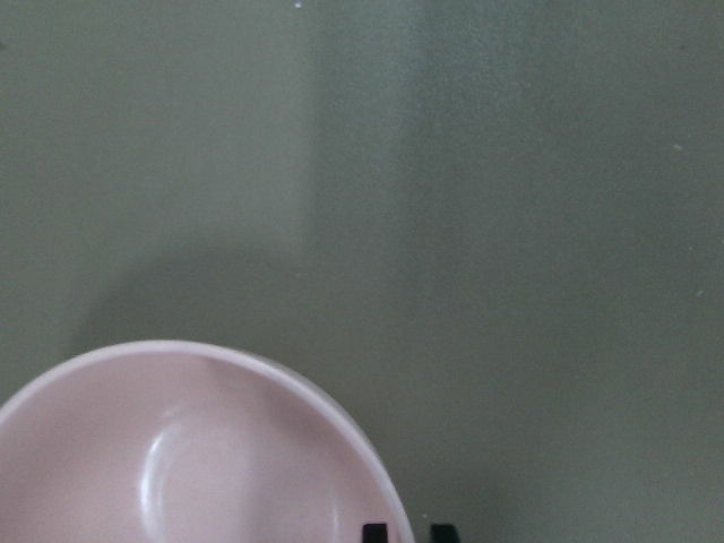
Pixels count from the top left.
Euclidean distance pixel (x=137, y=238) to pixel (x=635, y=401) (cm): 19
line length pixel (x=663, y=197) to pixel (x=514, y=516) (cm): 12
measured depth of pixel (x=137, y=238) (cm): 20
line length pixel (x=640, y=71) to pixel (x=112, y=272) (cm): 20
